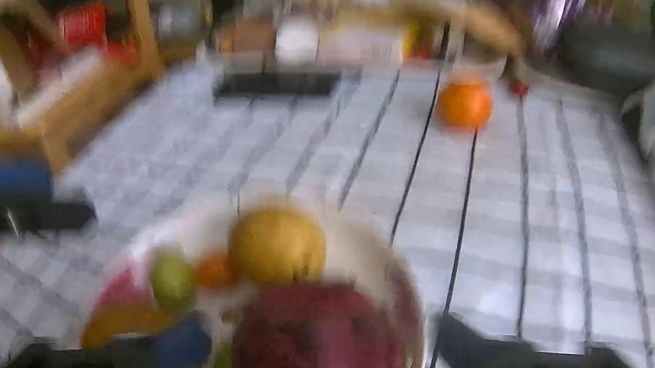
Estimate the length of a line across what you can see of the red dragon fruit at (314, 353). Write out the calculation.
Real span ≈ 6.8 cm
Edge pixels: (231, 353), (406, 353)
Span in pixels = 406 - 231 = 175 px
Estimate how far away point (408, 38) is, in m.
0.458
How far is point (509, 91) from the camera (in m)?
0.397
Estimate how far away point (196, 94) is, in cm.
47.7
